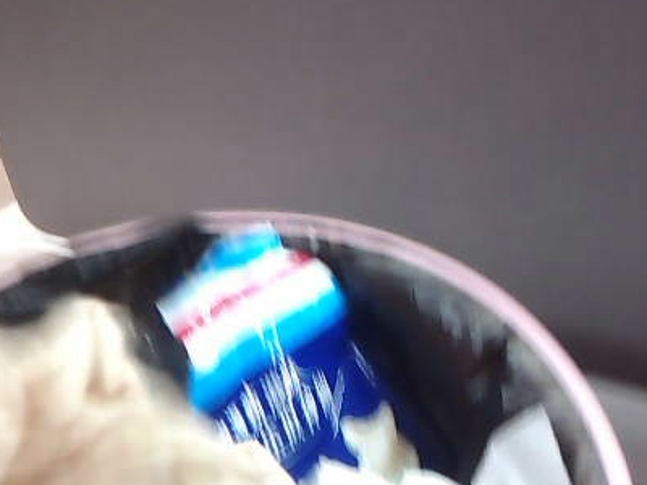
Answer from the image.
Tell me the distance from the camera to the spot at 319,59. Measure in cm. 48.8
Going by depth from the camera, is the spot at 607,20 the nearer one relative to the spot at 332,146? yes
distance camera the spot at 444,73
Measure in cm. 45.5
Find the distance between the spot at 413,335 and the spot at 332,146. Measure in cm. 28.4
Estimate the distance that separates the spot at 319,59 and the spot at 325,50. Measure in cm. 0.9
